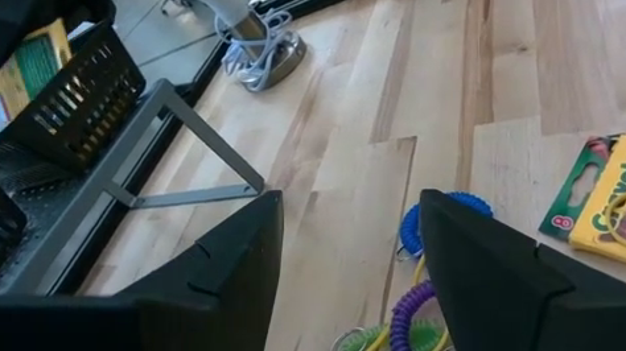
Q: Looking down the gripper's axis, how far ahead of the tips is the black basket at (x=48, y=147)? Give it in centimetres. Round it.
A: 14 centimeters
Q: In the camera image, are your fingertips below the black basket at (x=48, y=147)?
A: yes
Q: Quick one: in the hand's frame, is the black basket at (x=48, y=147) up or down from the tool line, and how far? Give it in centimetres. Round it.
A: down: 4 centimeters
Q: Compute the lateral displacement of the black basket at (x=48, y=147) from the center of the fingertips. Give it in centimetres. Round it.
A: left: 17 centimeters
